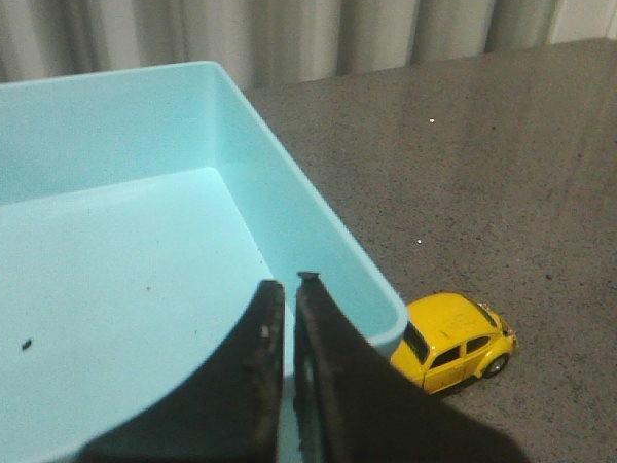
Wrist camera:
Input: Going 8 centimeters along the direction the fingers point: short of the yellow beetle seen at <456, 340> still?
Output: Yes.
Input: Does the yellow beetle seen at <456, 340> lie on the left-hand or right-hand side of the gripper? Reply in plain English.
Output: Relative to the end effector, the yellow beetle seen at <456, 340> falls on the right.
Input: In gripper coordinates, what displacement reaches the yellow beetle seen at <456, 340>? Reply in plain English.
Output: The TCP reaches the yellow beetle seen at <456, 340> after a tool-frame translation of 9.2 centimeters right, 9.7 centimeters down and 13.1 centimeters forward.
